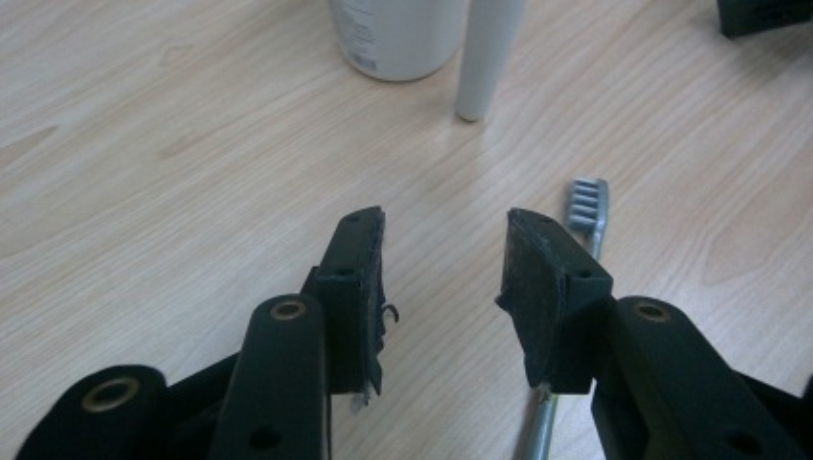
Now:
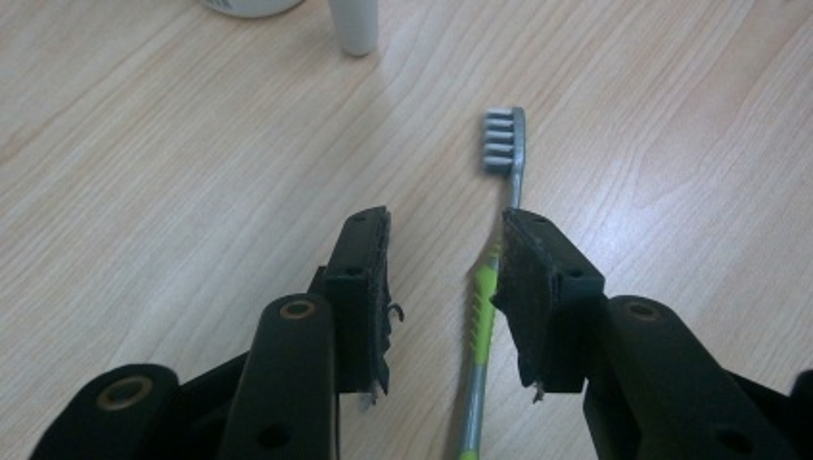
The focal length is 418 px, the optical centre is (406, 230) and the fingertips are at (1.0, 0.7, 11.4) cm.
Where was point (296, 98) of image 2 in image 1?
[412, 145]
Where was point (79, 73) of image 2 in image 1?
[244, 101]
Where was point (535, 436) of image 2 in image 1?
out of view
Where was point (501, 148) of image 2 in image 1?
[585, 210]
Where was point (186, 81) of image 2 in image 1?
[325, 119]
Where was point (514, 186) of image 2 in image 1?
[595, 243]
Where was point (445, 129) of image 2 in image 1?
[535, 189]
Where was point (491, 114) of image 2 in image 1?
[578, 181]
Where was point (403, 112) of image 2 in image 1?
[500, 170]
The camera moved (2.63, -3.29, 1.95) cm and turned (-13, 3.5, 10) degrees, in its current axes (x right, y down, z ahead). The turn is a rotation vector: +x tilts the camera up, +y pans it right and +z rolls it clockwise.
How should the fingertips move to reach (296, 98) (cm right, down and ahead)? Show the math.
In image 1: (412, 145)
Lens distortion: small
Corrected for the turn = (412, 145) rotated by (13, -3.5, -10) degrees = (361, 42)
Parallax in x = 361 - 296 = 65 px
Pixels from centre = 361 - 406 = -45 px
Depth = (focal length × move right - pixels from centre × move ahead) / parallax = (418 × 2.63 - (-45) × 1.95) / 65 = (1099.34 - (-87.75)) / 65 = 1187.09 / 65 = 18.3 cm
Right of the camera = (x - centre x) × depth / focal length = (296 - 406) × 18.3 / 418 = -4.8 cm
Down from the camera = (y - centre y) × depth / focal length = (98 - 230) × 18.3 / 418 = -5.8 cm
From the fingertips = (right, down, depth) - fingertips = (-4.8, -5.8, 18.3) - (1.0, 0.7, 11.4) = (-5.8, -6.5, 6.9) cm
Between the fingers? no
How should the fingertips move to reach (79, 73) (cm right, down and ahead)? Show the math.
In image 1: (244, 101)
Lens distortion: small
Corrected for the turn = (244, 101) rotated by (13, -3.5, -10) degrees = (165, 20)
Parallax in x = 165 - 79 = 86 px
Pixels from centre = 165 - 406 = -241 px
Depth = (focal length × move right - pixels from centre × move ahead) / parallax = (418 × 2.63 - (-241) × 1.95) / 86 = (1099.34 - (-469.95)) / 86 = 1569.29 / 86 = 18.2 cm
Right of the camera ≈ -14.4 cm
Down from the camera ≈ -7.0 cm
From the fingertips = (right, down, depth) - fingertips = (-14.4, -7.0, 18.2) - (1.0, 0.7, 11.4) = (-15.4, -7.7, 6.8) cm
Between the fingers? no
